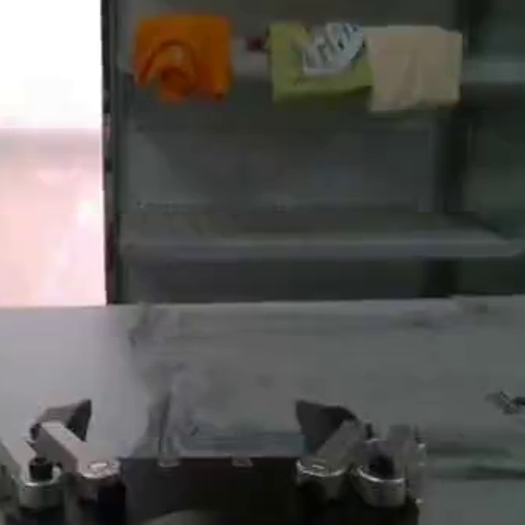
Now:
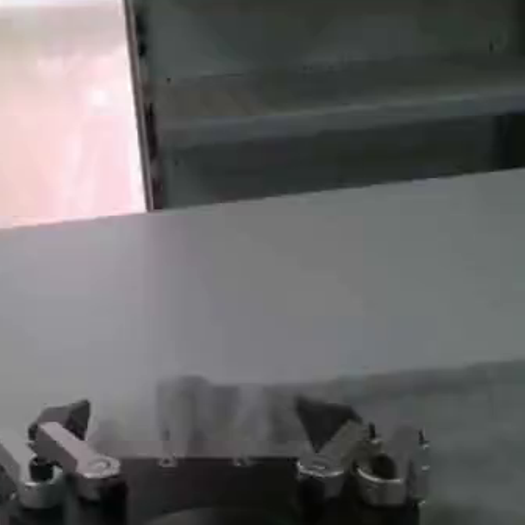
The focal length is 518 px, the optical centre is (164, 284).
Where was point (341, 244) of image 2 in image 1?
[221, 342]
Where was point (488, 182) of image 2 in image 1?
[353, 307]
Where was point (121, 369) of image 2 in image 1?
[21, 413]
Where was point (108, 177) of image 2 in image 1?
[79, 282]
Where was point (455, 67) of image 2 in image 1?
[383, 217]
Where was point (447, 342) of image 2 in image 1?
[268, 414]
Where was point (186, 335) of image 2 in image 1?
[78, 394]
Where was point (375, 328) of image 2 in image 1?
[220, 401]
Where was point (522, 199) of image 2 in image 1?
[372, 322]
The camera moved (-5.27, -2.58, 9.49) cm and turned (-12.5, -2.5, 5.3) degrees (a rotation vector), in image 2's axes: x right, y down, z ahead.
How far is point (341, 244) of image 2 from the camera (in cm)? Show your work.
Match in image 1: (221, 342)
Lens distortion: small
With the camera's turn undone = (221, 342) rotated by (12.5, 2.5, -5.3) degrees = (244, 222)
Parallax in x = 244 − 341 = -97 px
Pixels from centre = 244 − 164 = 80 px
Depth = (focal length × move right − pixels from centre × move ahead) ÷ parallax = (518 × (-5.27) − 80 × 9.49) ÷ (-97) = (-2729.86 − 759.2) ÷ (-97) = -3489.06 ÷ (-97) = 36.0 cm
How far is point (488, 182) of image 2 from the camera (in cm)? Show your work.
Match in image 1: (353, 307)
Lens distortion: small
With the camera's turn undone = (353, 307) rotated by (12.5, 2.5, -5.3) degrees = (379, 173)
Parallax in x = 379 − 488 = -109 px
Pixels from centre = 379 − 164 = 215 px
Depth = (focal length × move right − pixels from centre × move ahead) ÷ parallax = (518 × (-5.27) − 215 × 9.49) ÷ (-109) = (-2729.86 − 2040.35) ÷ (-109) = -4770.21 ÷ (-109) = 43.8 cm
